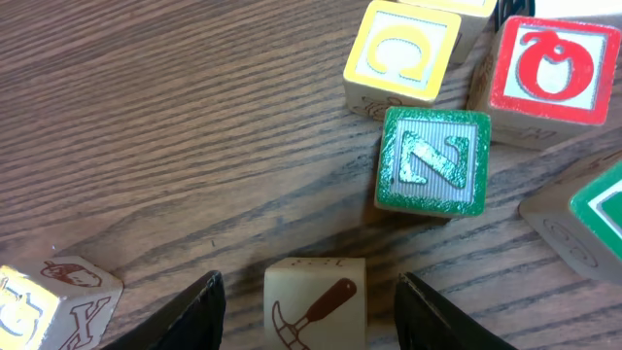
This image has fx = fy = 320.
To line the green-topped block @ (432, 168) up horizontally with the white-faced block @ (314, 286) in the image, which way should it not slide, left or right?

right

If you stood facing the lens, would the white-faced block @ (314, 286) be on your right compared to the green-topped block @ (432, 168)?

yes

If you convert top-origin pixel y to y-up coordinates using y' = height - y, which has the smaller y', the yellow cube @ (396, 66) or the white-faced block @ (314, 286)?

the white-faced block

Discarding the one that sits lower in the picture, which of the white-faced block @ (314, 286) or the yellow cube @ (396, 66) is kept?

the yellow cube

